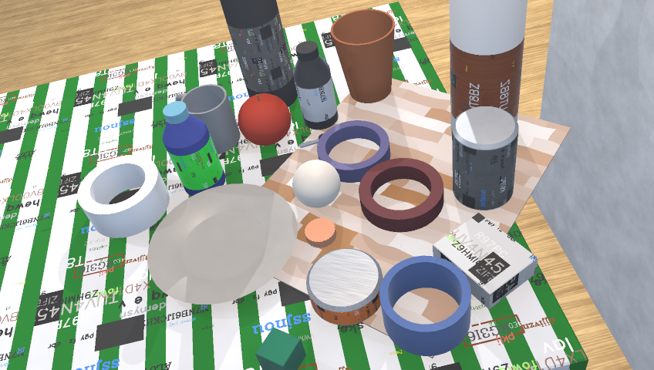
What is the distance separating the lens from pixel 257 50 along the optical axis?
890mm

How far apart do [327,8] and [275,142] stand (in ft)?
5.287

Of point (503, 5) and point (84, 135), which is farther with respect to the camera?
point (84, 135)

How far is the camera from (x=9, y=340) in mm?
745

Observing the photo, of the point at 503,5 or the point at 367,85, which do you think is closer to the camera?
the point at 503,5

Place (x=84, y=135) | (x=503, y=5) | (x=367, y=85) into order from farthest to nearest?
(x=84, y=135) → (x=367, y=85) → (x=503, y=5)

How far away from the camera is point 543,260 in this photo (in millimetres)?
1460

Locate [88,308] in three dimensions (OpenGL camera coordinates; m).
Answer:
(-0.289, -0.150, -0.760)

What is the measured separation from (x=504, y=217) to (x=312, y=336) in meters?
0.272

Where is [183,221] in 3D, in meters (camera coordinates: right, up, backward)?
(-0.188, -0.048, -0.820)

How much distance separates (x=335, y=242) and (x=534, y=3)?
1.750 meters

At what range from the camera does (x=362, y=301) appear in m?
0.665

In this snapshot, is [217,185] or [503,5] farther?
[217,185]

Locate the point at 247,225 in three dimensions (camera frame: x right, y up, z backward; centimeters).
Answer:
(-10.2, -5.2, -80.6)

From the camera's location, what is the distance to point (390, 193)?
812 mm

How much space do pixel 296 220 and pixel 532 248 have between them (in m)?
0.884

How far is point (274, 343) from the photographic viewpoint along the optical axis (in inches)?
25.51

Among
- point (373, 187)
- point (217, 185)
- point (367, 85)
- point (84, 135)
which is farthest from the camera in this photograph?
point (84, 135)

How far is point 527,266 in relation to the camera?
670 mm

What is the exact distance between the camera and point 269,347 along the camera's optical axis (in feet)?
2.118

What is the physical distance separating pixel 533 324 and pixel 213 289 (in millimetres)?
359

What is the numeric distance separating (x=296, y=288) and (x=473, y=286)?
202mm

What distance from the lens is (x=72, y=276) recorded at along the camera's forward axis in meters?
0.800
